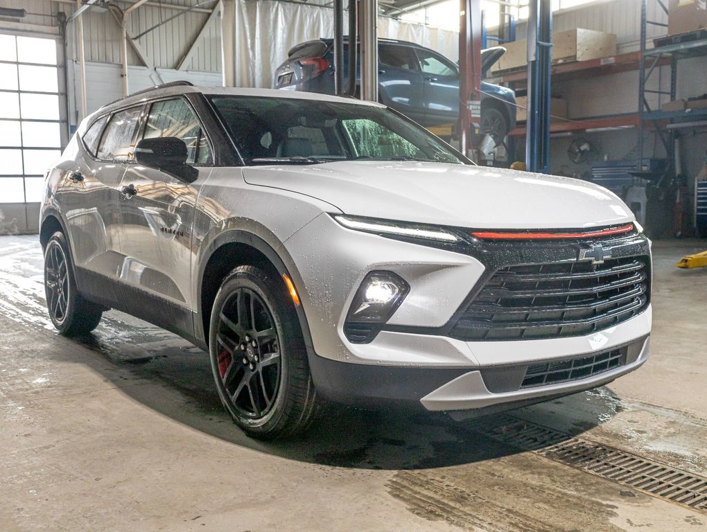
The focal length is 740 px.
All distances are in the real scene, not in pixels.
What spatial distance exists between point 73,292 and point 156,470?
2.32 m

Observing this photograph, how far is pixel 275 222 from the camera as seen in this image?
2.66 m

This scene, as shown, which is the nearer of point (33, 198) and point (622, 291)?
point (622, 291)

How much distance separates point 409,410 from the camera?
2.46 m

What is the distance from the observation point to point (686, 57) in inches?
591

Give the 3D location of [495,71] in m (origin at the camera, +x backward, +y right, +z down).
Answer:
(-16.48, 3.18, -4.37)

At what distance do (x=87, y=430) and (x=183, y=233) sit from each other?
0.91 meters

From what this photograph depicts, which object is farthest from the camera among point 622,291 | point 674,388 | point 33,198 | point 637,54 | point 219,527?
point 33,198

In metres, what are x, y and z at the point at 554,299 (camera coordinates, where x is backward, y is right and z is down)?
(-2.51, 0.68, 0.11)

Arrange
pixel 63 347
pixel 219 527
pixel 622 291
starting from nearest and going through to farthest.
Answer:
1. pixel 219 527
2. pixel 622 291
3. pixel 63 347

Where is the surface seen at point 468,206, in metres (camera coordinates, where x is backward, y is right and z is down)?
(-2.51, 0.39, -0.20)

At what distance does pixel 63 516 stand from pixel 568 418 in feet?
6.82

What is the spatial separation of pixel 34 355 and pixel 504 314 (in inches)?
123

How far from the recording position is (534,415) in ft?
10.7

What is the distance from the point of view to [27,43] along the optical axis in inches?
708

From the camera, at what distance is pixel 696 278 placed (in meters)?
7.77

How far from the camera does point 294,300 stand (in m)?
2.57

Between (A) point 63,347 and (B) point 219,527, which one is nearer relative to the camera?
(B) point 219,527

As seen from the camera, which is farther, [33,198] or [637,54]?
[33,198]

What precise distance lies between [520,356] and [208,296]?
1.36 metres

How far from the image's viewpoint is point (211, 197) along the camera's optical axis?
10.0 ft

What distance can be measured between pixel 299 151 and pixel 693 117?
1279 cm

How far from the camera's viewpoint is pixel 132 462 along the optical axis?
268 cm
